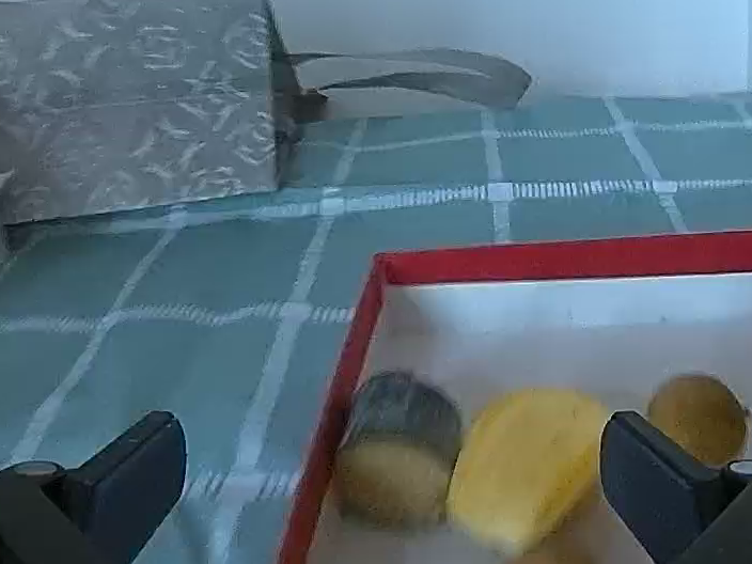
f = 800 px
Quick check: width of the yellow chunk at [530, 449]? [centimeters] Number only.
3.6

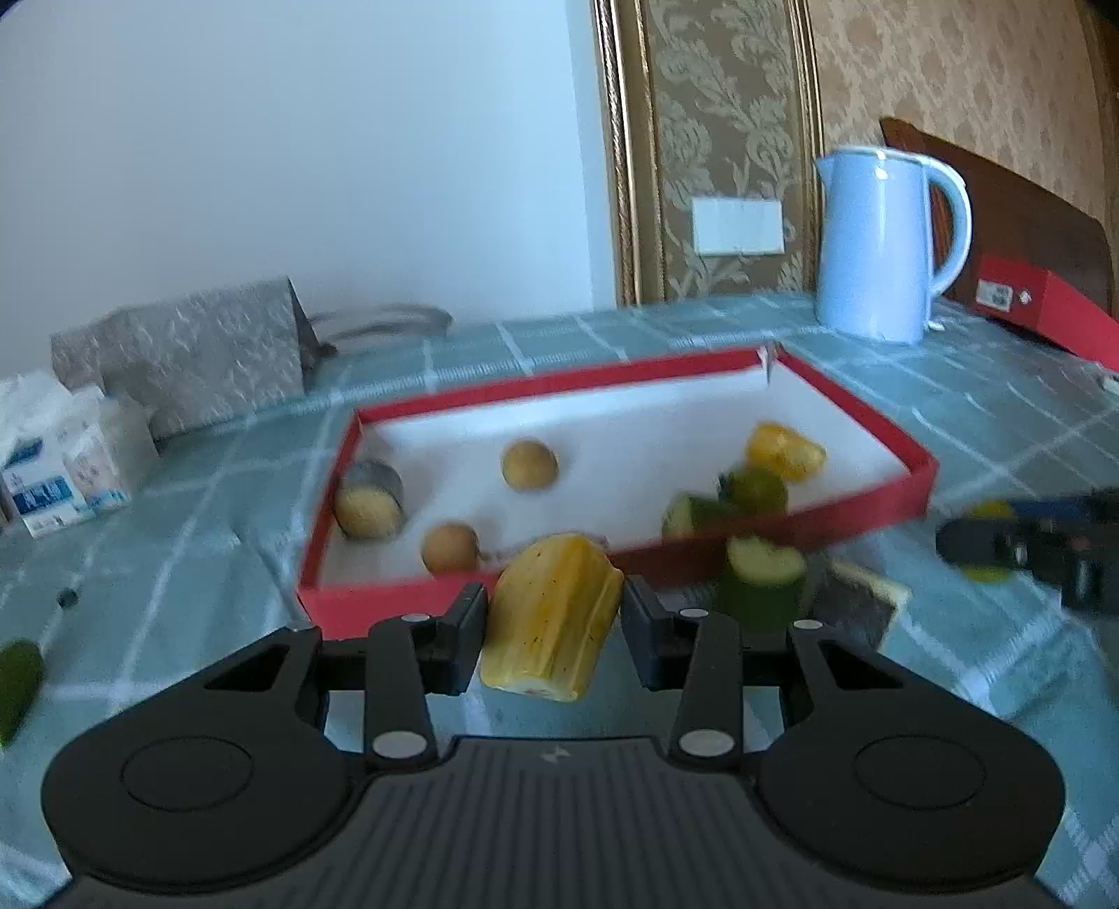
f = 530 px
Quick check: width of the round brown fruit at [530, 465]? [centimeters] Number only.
3.0

